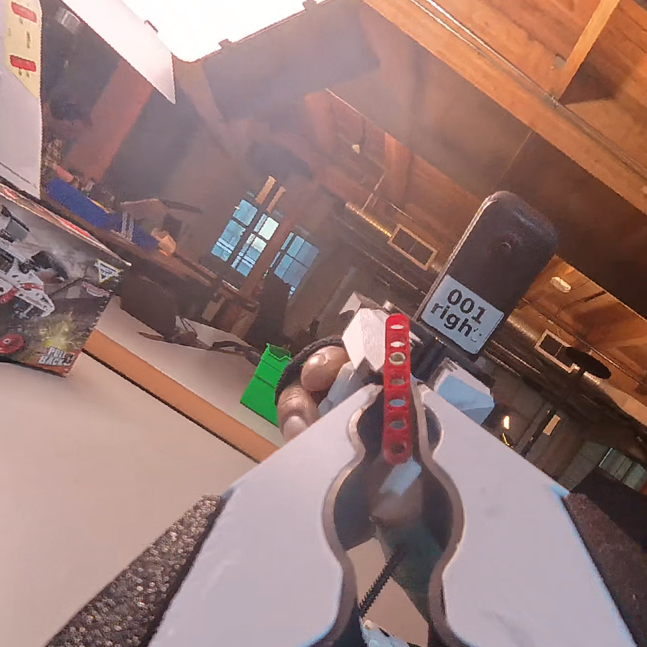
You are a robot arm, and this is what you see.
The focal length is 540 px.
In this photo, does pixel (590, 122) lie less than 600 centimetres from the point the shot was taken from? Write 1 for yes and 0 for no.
1
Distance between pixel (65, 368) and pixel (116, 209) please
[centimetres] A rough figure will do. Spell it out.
Three hundred eight centimetres.
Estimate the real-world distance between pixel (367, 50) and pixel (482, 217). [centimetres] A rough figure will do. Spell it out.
Forty-six centimetres.
